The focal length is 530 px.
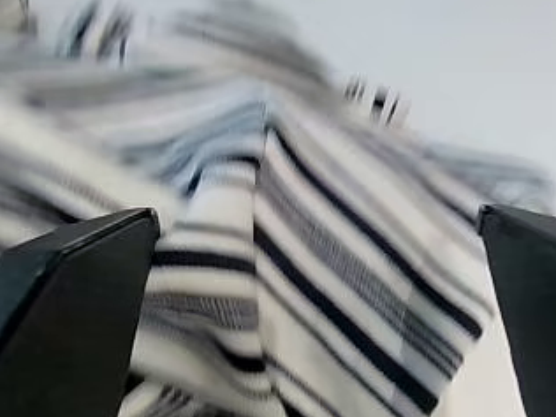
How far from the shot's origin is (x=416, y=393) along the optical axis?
12.6 cm

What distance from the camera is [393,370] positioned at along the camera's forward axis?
0.127m

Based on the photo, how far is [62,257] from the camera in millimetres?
74

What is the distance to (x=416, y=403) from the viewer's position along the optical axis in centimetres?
12.5

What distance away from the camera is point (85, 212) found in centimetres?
13.4

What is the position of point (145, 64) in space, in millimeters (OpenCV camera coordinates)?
(-50, -55, 206)

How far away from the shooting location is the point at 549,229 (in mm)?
77

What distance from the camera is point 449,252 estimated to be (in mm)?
140

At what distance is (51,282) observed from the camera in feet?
0.229

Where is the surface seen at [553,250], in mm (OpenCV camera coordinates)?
(38, 6, 70)

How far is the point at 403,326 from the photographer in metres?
0.130

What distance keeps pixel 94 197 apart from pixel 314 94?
3.65 inches

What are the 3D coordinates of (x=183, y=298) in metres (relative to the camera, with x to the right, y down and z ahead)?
(-0.021, 0.020, 0.123)

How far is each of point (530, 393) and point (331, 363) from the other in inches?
2.13
